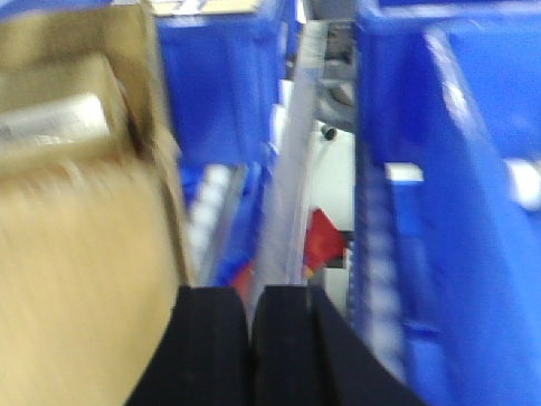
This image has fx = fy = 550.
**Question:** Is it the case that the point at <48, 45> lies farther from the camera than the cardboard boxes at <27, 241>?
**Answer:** Yes.

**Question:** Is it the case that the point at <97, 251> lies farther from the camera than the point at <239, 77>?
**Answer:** No.

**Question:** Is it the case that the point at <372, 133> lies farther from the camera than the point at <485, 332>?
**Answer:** Yes.

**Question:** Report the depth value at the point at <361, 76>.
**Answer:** 541 mm.

